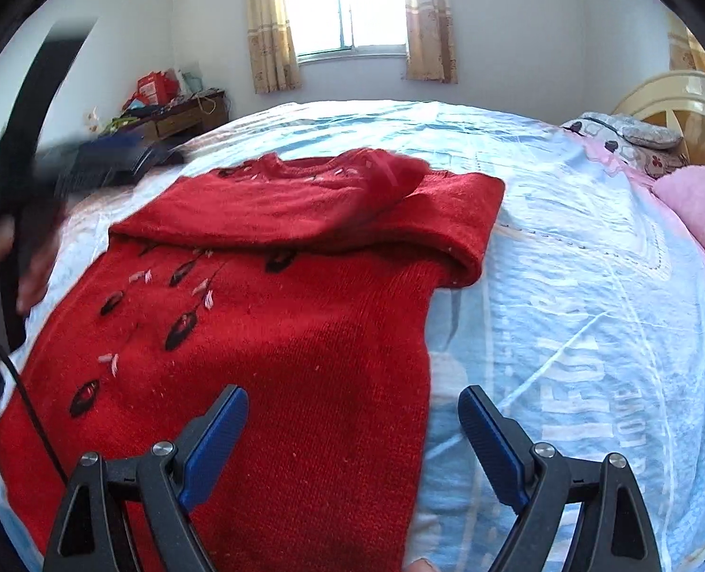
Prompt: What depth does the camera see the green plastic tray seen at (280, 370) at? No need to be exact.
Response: The camera can't see the green plastic tray from here.

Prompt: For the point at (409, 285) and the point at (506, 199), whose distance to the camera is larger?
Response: The point at (506, 199) sits farther back.

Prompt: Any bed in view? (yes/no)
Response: yes

